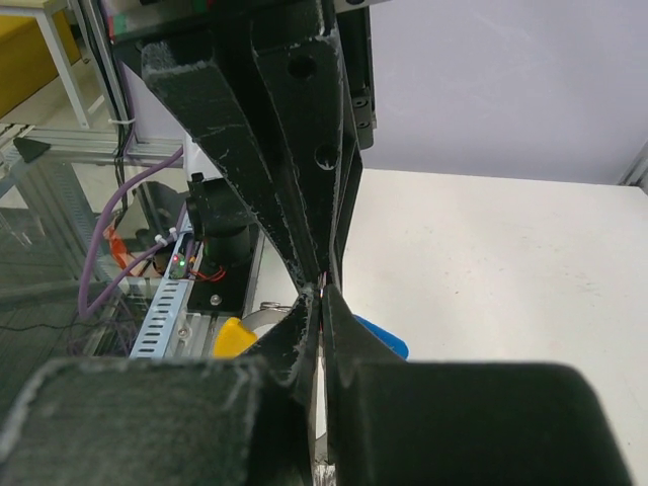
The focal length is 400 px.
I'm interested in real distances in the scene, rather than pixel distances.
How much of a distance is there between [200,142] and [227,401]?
0.105 meters

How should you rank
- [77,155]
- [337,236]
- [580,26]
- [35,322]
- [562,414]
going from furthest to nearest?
1. [35,322]
2. [77,155]
3. [580,26]
4. [337,236]
5. [562,414]

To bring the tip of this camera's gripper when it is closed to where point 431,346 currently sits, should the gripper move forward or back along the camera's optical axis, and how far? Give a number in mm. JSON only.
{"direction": "forward", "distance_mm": 323}

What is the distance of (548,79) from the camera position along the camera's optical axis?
677 mm

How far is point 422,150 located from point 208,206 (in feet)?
1.603

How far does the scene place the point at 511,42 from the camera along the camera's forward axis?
25.08 inches

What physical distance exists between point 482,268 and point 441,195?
17.4 centimetres

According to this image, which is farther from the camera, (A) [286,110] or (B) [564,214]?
(B) [564,214]

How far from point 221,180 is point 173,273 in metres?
0.165

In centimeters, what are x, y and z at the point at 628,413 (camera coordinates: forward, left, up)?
(42.7, -33.1, -18.4)

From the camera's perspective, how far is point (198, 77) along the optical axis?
0.102 meters

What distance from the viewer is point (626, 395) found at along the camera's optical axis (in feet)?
1.452

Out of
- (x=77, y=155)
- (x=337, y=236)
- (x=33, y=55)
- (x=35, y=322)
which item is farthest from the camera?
(x=33, y=55)

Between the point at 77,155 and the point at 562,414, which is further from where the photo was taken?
the point at 77,155

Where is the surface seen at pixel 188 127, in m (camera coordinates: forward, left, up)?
(0.116, 0.041, 0.035)

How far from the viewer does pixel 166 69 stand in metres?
0.100

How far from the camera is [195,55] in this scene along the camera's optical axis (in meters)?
0.099

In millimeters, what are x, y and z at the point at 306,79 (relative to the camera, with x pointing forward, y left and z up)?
(106, 5, 45)

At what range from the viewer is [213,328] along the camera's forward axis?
475 mm

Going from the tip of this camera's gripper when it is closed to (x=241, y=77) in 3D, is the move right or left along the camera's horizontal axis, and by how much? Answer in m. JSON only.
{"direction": "left", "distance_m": 0.022}

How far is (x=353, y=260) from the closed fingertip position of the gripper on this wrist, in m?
0.421

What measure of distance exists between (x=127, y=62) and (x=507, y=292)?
0.544 metres

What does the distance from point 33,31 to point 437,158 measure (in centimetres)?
283.0

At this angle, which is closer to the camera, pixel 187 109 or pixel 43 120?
pixel 187 109

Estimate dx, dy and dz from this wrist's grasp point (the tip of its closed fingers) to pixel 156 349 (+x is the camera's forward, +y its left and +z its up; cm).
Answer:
(29.9, 19.2, -10.2)

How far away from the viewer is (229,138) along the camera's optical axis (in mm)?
121

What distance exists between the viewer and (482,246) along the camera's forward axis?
0.607m
